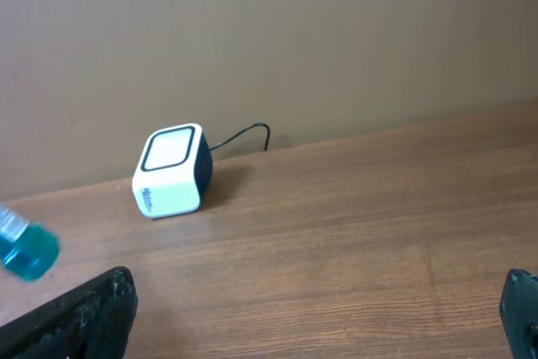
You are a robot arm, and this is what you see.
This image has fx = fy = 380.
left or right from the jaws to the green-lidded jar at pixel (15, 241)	left
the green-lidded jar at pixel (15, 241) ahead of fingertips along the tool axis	18.2 centimetres
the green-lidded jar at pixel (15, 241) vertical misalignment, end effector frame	down 13.3 centimetres
